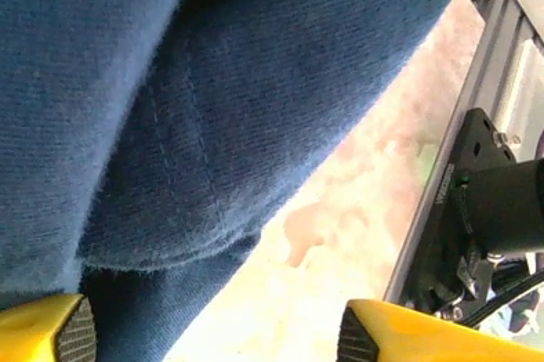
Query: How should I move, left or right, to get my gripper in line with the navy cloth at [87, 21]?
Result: left
